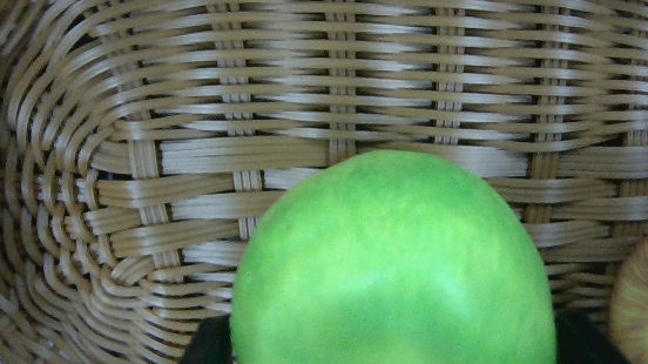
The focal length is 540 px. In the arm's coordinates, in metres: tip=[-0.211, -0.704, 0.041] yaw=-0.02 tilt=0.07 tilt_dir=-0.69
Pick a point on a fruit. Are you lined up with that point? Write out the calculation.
Fruit: at (390, 290)
Going straight down, the gripper lands at: (381, 292)
Error right in the picture ≈ -0.005 m
Error up in the picture ≈ 0.030 m
Picture right, in the arm's axes = (cos(yaw), sin(yaw)) = (cos(-0.02), sin(-0.02)) = (1.000, -0.020)
Picture up, in the arm's axes = (-sin(yaw), cos(yaw)) = (0.020, 1.000)
Move = error right * picture right + error up * picture up = -0.005 * (1.000, -0.020) + 0.030 * (0.020, 1.000) = (-0.004, 0.030) m
Goal = tip + move = (-0.211, -0.704) + (-0.004, 0.030) = (-0.215, -0.674) m
Length of the move = sqrt((-0.004)^2 + 0.030^2) = 0.030 m
Lined up (within 0.02 m)? 0.030 >= 0.02, so no
